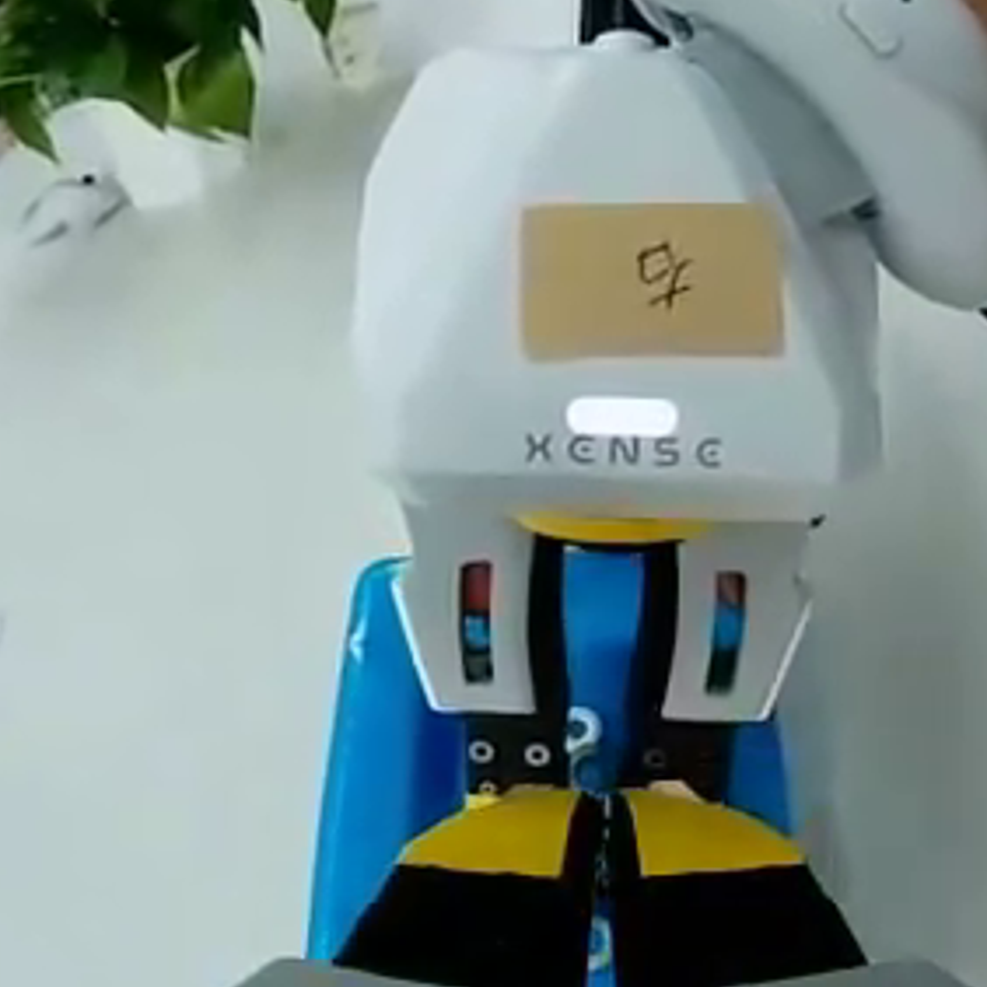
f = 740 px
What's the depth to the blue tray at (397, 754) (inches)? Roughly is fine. Around 8 inches.
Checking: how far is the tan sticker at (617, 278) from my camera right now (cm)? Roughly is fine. It's about 7 centimetres away.
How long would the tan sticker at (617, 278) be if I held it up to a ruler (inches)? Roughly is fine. I'd say 1 inch.
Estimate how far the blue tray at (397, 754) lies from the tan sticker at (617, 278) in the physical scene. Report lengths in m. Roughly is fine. 0.19 metres
